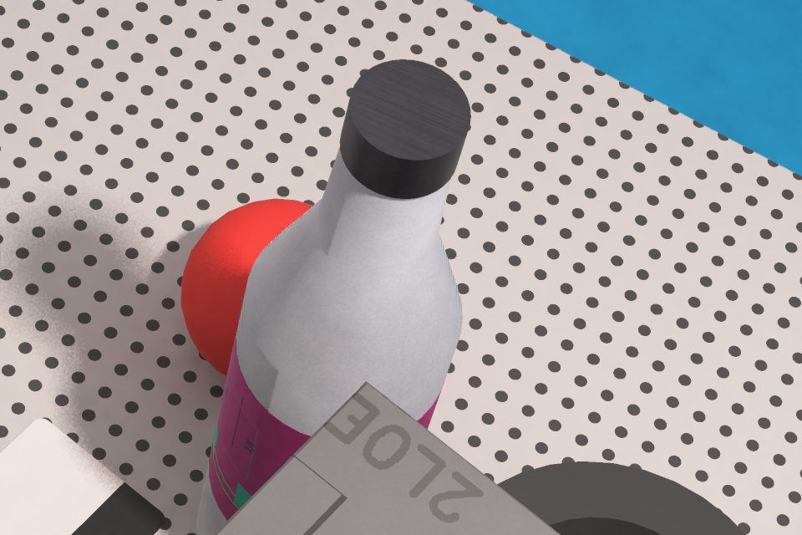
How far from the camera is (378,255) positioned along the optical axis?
67.3 cm

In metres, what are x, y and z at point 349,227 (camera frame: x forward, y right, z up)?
(0.669, -0.013, 0.010)

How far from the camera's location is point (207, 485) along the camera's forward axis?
80.3 cm

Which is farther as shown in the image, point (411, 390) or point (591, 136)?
point (591, 136)

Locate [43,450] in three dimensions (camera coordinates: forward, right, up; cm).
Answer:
(83.8, -11.3, -5.8)

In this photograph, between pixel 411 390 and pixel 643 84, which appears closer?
pixel 411 390

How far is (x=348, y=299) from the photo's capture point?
687 mm

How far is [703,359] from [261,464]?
205mm

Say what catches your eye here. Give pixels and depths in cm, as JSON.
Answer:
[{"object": "bottle", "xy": [347, 287], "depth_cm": 68.5}]

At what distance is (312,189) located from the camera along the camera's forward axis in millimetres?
909

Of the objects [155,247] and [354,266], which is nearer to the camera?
[354,266]

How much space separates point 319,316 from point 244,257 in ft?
0.444

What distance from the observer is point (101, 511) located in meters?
0.830

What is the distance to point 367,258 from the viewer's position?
2.214 feet

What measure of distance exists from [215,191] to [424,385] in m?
0.208

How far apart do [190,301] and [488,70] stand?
0.556 feet

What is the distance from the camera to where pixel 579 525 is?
0.807 m

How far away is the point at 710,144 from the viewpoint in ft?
3.106
